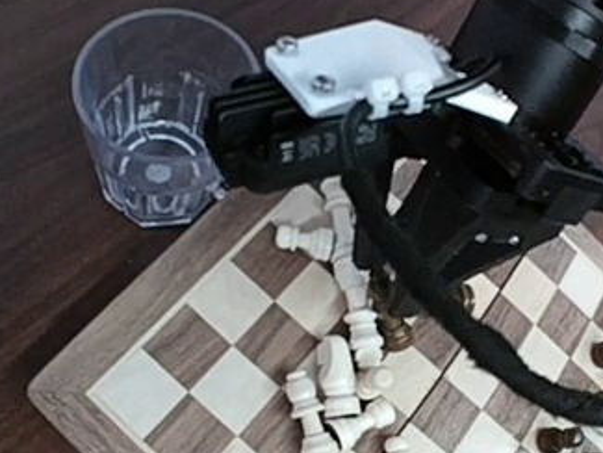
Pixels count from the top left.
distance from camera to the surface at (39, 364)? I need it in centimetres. 28.5
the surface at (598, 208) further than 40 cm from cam No.
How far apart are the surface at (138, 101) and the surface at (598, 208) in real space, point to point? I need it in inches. 9.1
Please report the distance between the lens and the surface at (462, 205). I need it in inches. 8.2
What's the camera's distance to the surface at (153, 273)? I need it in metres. 0.293
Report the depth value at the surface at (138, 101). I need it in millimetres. 320
